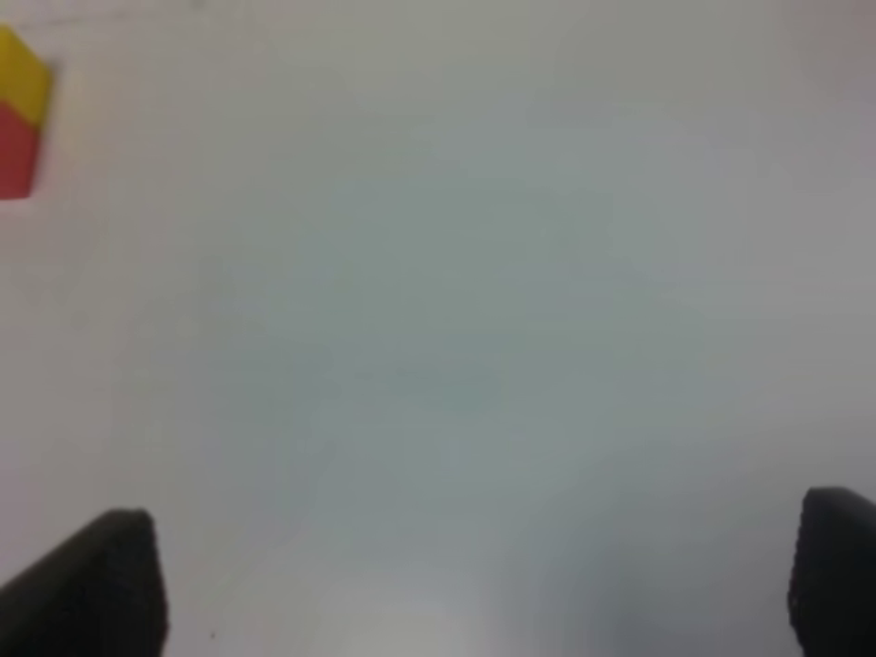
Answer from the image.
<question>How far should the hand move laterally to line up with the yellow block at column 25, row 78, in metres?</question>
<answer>Estimate: 0.203 m left.</answer>
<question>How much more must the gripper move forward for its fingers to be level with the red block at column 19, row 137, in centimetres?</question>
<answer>33.0 cm in the pointing direction.</answer>
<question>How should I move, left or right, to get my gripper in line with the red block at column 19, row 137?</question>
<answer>The answer is left.</answer>
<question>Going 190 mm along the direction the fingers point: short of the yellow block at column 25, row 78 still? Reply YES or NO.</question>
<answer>YES</answer>
